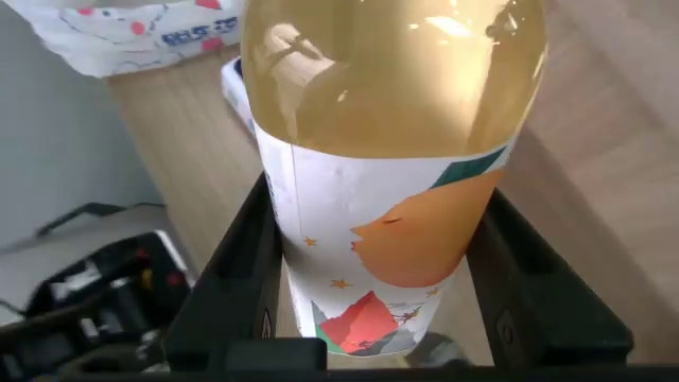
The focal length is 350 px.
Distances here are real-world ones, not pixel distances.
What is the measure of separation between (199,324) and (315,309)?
0.05m

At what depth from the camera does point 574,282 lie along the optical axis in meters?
0.08

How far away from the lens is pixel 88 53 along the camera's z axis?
37.8 cm

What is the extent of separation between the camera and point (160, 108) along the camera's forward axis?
1.358 ft

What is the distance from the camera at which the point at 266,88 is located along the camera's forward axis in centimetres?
6.9

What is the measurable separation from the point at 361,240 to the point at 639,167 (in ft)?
1.43

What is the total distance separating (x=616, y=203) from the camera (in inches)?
16.17

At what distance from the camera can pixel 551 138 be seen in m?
0.45

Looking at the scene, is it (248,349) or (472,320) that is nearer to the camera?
(248,349)

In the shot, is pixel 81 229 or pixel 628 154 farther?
pixel 81 229

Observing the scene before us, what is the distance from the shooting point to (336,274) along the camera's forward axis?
9.3 cm

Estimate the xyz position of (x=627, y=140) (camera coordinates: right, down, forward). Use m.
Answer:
(0.313, -0.054, 0.370)

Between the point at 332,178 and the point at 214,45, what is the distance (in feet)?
1.40

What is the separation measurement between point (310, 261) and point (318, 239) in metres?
0.01

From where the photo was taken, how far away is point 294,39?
0.211 feet

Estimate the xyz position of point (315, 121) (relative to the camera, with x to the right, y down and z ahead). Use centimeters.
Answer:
(-0.4, -1.3, 6.6)

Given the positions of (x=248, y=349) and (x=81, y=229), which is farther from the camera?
(x=81, y=229)
